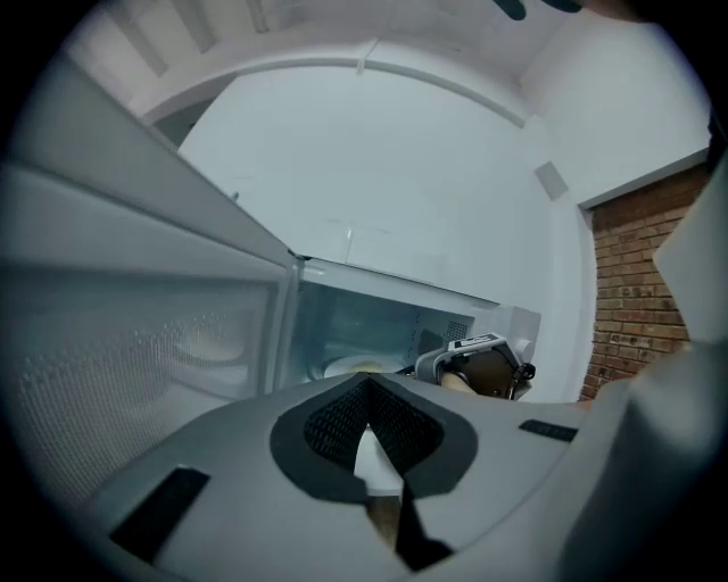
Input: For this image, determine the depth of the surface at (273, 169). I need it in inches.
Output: Approximately 22.6 inches.
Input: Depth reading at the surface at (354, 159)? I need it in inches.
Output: Approximately 23.4 inches.
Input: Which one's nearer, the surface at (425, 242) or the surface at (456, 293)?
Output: The surface at (456, 293).
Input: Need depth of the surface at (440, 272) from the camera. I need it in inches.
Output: Approximately 22.6 inches.
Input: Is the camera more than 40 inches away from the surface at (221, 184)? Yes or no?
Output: No.
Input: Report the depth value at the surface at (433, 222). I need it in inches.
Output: Approximately 23.7 inches.
